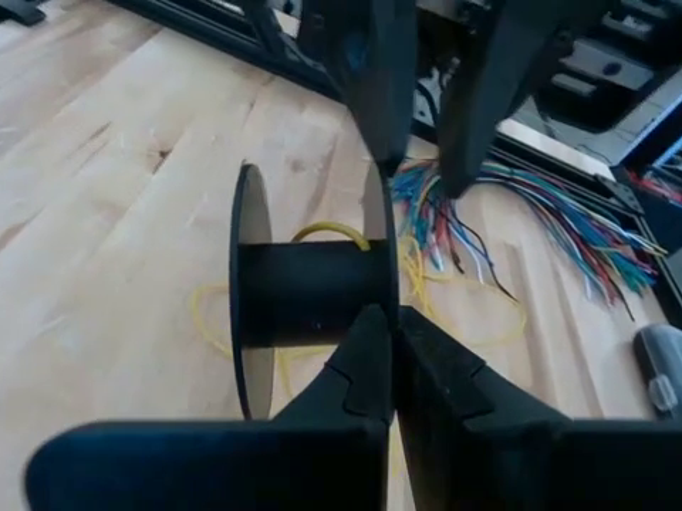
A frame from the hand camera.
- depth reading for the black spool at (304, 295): 120 mm
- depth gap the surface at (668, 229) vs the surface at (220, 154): 1585 mm
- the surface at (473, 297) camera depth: 402 mm
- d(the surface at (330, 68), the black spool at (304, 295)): 88 mm
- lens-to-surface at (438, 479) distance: 68 mm
